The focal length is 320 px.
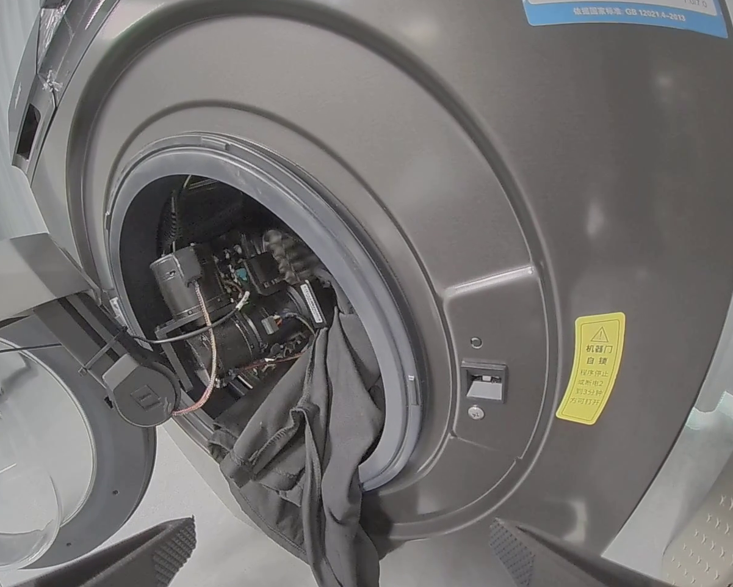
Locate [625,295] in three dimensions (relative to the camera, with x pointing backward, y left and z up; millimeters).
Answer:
(-96, -91, 4)

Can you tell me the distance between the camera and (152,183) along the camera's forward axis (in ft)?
0.607

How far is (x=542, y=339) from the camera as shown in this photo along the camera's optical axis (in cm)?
12.2

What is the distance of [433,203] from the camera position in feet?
0.408

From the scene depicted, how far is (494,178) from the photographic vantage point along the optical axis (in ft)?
0.353

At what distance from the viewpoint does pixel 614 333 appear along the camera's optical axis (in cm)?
10.2

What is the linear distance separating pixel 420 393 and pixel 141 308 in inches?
11.87

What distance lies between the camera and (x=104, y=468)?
276mm

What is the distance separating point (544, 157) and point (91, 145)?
0.310 meters

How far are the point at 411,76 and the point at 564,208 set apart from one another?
0.220 feet

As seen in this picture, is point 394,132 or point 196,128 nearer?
point 394,132

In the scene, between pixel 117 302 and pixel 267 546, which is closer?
pixel 117 302

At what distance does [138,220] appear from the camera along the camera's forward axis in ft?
0.756

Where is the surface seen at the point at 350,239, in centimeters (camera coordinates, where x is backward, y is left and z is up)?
(-14.4, 0.7, 2.4)

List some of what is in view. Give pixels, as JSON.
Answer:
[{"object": "garment", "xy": [310, 443]}]

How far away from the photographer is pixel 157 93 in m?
0.153

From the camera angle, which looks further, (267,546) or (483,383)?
(267,546)

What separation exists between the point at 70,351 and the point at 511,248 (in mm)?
401
